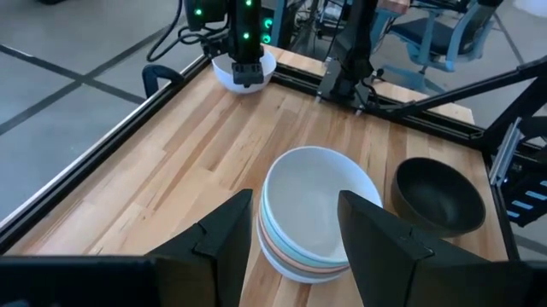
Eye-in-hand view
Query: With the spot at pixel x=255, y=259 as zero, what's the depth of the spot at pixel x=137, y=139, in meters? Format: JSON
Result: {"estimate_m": 0.12}
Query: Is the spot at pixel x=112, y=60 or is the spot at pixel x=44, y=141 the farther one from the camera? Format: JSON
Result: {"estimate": "spot at pixel x=112, y=60"}
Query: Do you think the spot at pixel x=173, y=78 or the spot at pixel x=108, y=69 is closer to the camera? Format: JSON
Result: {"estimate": "spot at pixel x=173, y=78"}
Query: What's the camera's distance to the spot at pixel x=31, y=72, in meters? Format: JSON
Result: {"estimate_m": 1.95}
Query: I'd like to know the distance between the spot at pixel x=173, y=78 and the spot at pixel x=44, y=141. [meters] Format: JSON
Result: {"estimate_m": 1.44}
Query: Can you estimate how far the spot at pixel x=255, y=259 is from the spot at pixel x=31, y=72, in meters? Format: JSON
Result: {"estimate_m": 2.41}
